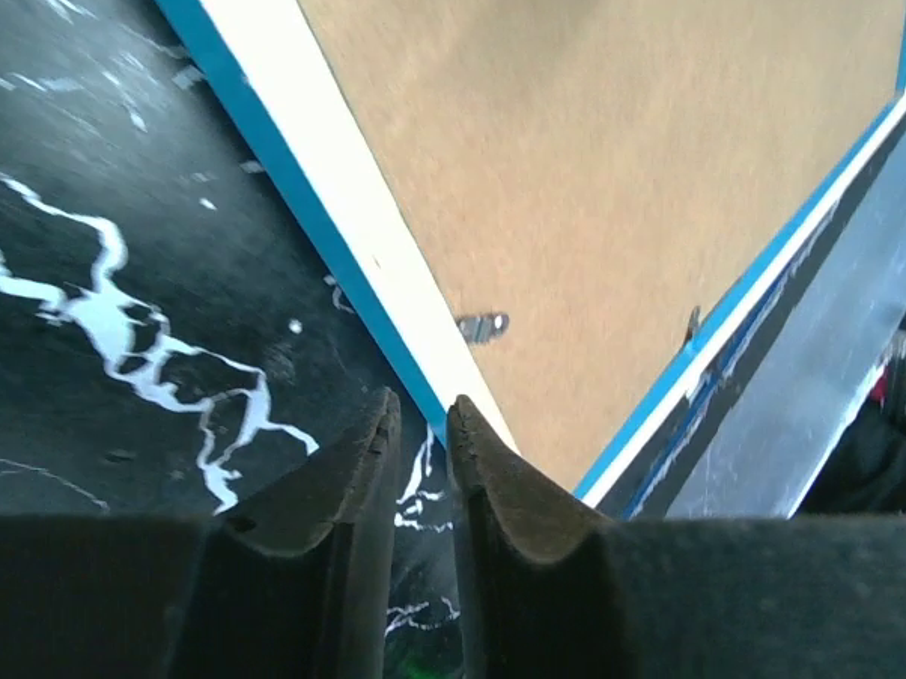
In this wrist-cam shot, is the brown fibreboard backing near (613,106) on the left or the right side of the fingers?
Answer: Right
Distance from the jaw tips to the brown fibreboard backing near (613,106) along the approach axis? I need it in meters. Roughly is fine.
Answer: 0.09 m
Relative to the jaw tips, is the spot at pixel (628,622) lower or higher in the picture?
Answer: Lower
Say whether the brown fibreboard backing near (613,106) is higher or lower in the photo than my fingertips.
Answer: Higher
